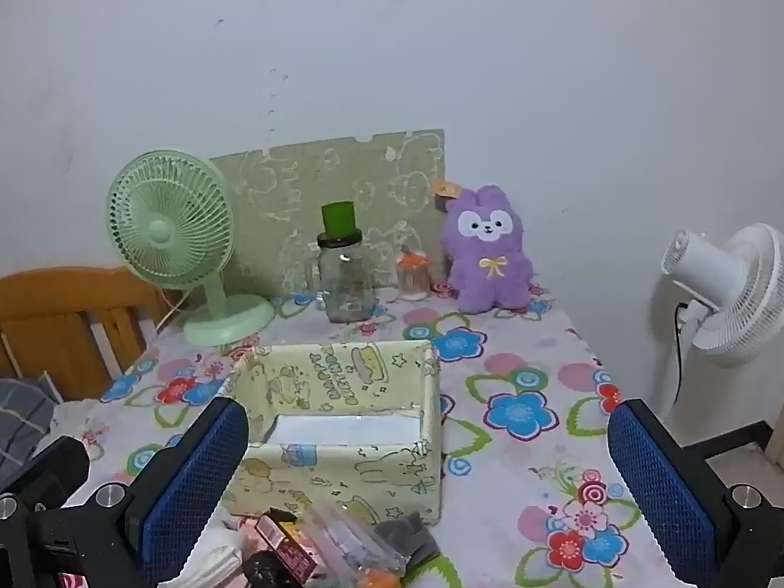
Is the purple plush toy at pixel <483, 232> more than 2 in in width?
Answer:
Yes
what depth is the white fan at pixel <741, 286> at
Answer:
639 mm
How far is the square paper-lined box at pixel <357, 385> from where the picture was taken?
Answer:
432 mm
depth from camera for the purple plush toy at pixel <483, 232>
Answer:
690 mm
